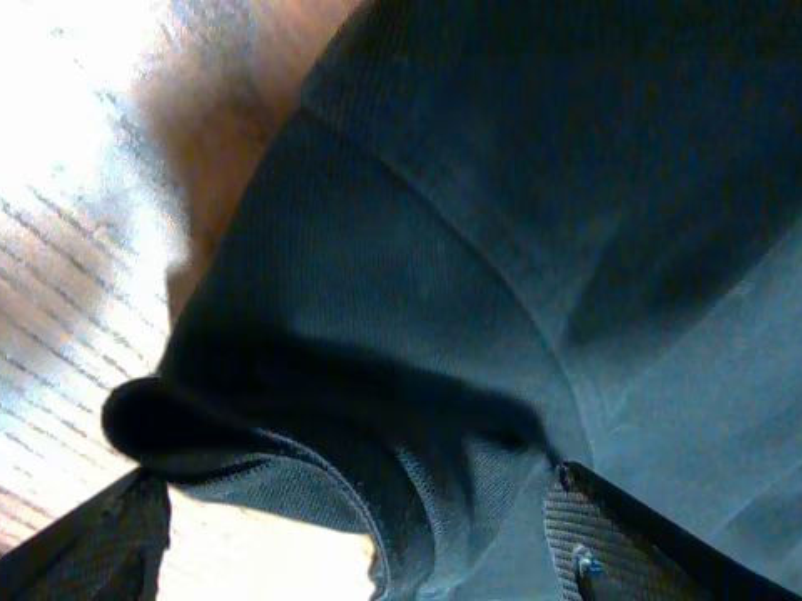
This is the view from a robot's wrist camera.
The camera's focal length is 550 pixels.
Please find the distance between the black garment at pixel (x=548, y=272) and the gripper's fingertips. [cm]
It measures 5.6 cm.
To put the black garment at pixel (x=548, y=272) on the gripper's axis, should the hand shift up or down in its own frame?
You'd move up.
